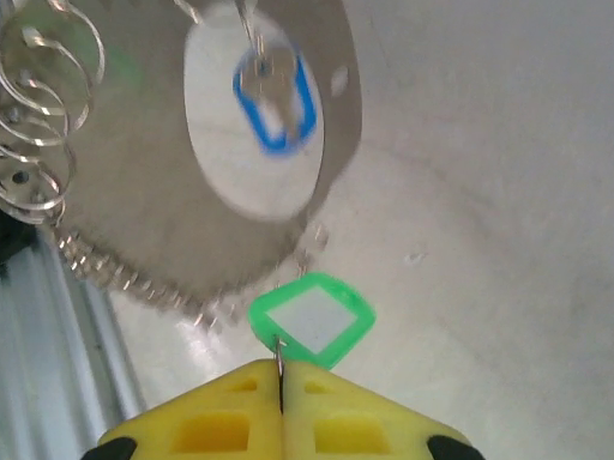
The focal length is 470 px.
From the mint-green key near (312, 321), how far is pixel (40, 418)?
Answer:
About 9.5 in.
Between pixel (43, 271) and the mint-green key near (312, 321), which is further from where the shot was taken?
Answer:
I'd go with pixel (43, 271).
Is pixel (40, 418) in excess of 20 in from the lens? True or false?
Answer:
False.
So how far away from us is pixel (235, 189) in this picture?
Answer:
11.2 in.
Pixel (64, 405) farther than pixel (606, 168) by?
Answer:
Just about 1.4 in.
